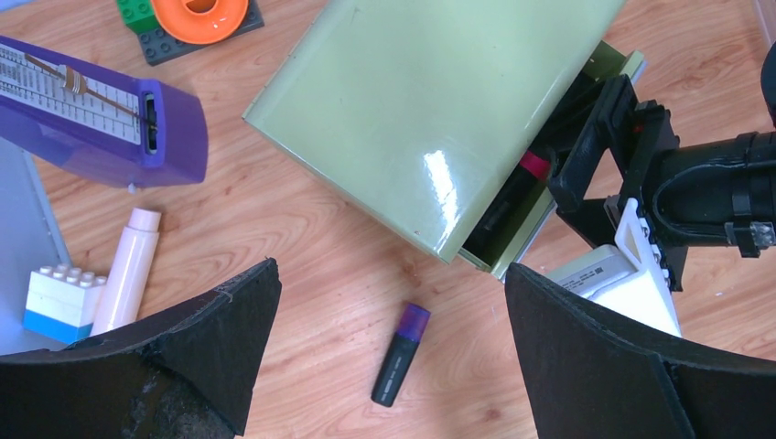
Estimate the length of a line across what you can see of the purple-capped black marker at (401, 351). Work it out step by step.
Physical size ~ 10.7 cm
Edges: (380, 405), (419, 306)
Size in the image = sqrt((419 - 380)**2 + (405 - 306)**2) = 106 px
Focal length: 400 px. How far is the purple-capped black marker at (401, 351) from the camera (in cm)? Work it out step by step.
Depth = focal length * physical size / size in the image = 400 * 10.7 / 106 = 40.4 cm
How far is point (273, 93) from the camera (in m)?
0.218
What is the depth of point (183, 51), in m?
0.414
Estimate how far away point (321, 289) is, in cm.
41.2
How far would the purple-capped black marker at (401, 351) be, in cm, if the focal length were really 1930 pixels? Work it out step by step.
Depth = focal length * physical size / size in the image = 1930 * 10.7 / 106 = 194.8 cm
